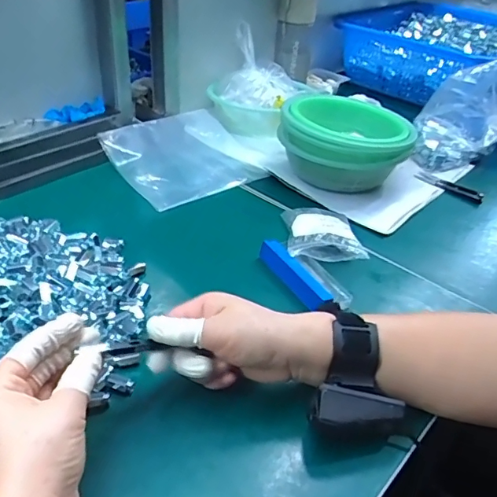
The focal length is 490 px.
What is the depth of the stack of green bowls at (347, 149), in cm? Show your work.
Edge pixels: (276, 134), (418, 134)
Physical size ≈ 20.4 cm
Size in the image = 418 - 276 = 142 px
Depth = focal length × physical size / size in the image = 490 × 20.4 / 142 = 70.4 cm
